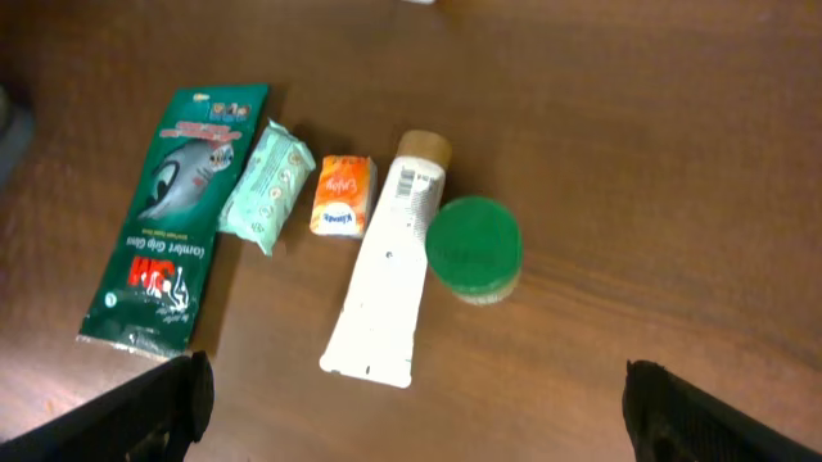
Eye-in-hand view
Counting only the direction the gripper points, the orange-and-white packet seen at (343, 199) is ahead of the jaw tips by 28.7 centimetres.
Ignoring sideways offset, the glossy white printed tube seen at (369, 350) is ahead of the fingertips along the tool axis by 19.7 centimetres.
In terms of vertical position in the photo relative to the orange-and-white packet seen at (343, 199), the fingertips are further down.
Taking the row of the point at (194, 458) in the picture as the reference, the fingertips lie above it.
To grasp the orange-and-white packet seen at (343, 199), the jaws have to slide left.
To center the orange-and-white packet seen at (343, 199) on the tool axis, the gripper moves 6.0 centimetres to the left and 6.3 centimetres down.
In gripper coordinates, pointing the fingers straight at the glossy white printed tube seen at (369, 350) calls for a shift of 3.2 centimetres to the left and 16.1 centimetres down.
